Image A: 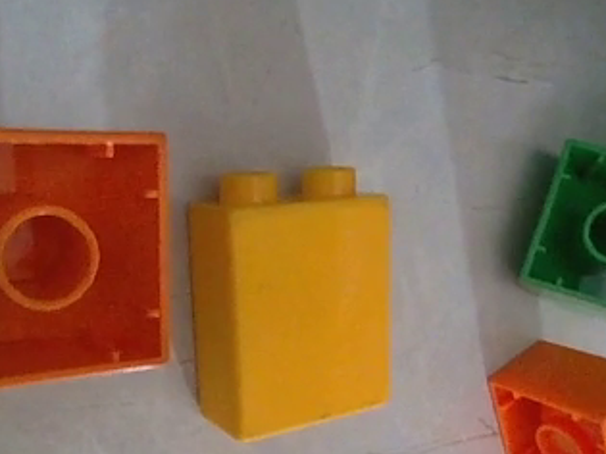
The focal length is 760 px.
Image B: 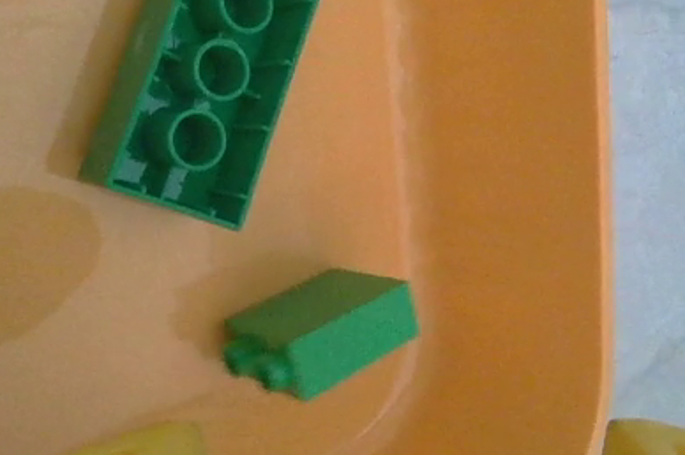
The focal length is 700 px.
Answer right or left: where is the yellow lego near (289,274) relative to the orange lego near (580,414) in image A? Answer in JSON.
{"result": "left"}
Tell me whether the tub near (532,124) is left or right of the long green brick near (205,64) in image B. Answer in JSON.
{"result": "right"}
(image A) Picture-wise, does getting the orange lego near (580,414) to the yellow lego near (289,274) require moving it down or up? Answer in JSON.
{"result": "up"}
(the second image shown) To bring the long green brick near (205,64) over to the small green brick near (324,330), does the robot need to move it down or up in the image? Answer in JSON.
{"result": "down"}
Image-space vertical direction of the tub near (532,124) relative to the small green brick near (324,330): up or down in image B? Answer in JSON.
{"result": "up"}
